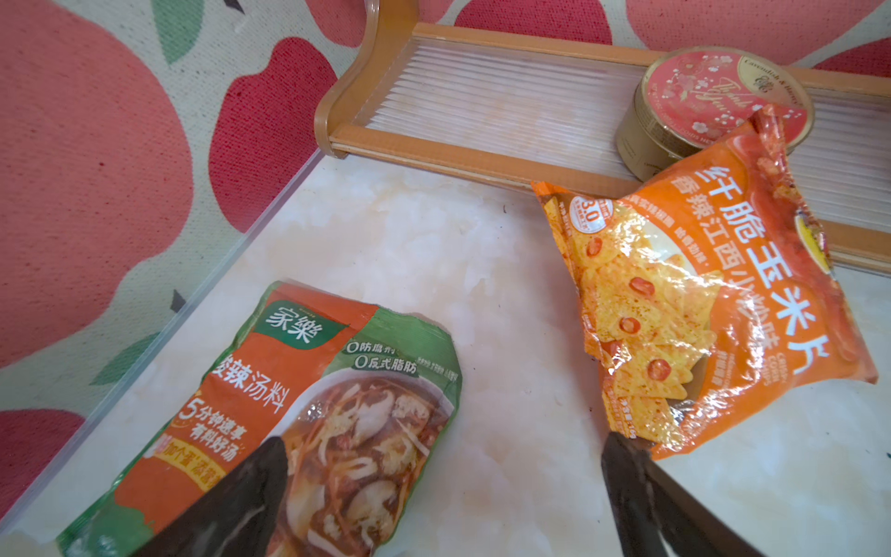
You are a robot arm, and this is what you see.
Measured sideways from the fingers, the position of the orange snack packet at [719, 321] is 11.5 centimetres to the right.
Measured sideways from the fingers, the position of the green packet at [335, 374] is 5.0 centimetres to the left.
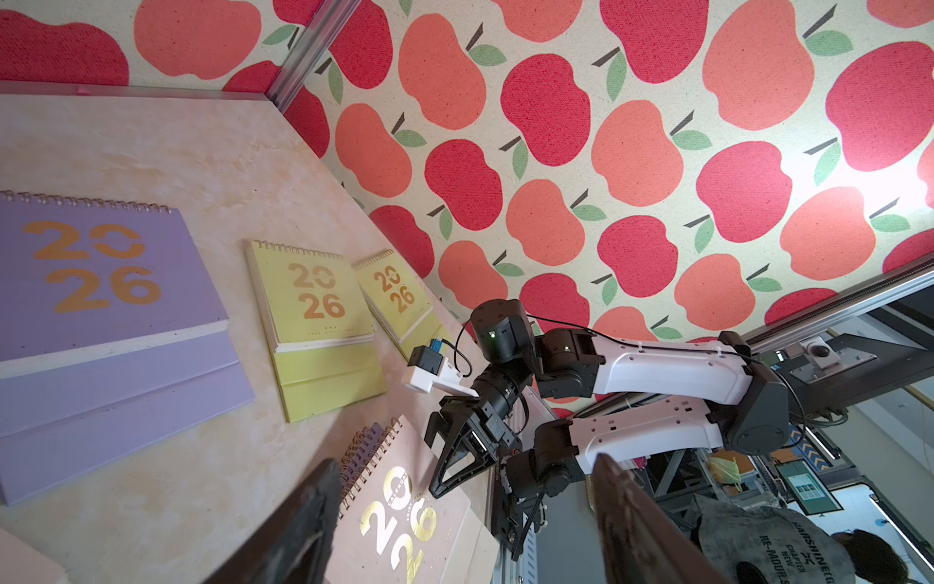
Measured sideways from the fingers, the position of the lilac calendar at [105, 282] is 30.1 centimetres to the left.
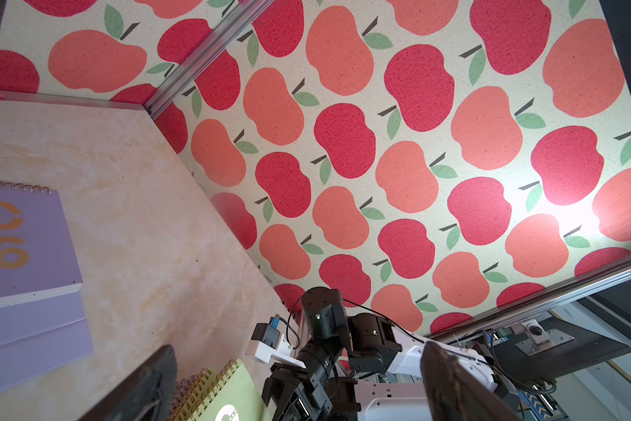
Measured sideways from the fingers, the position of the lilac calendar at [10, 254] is 32.1 centimetres to the left.
